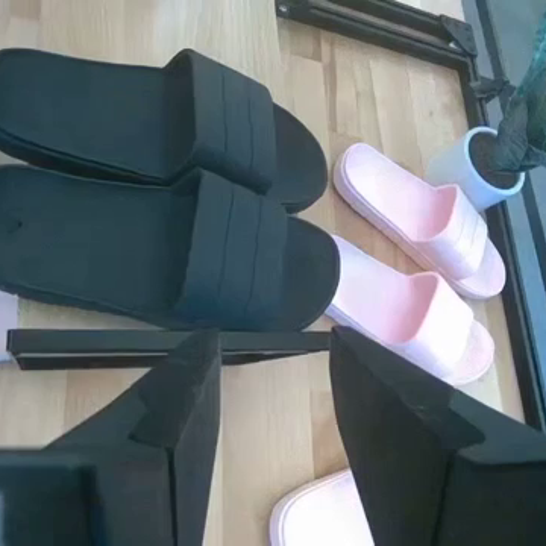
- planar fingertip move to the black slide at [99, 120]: Left: 9.8 cm / up: 3.5 cm.
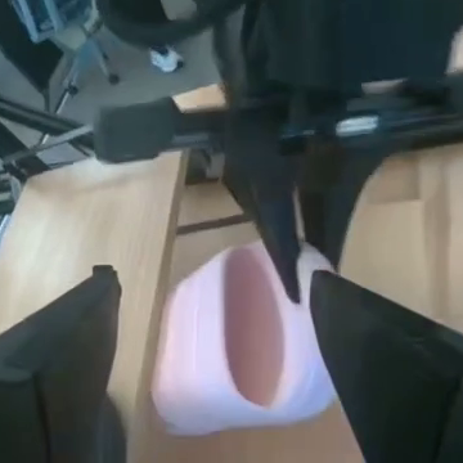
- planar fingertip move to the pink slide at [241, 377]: Right: 2.5 cm / down: 9.8 cm.
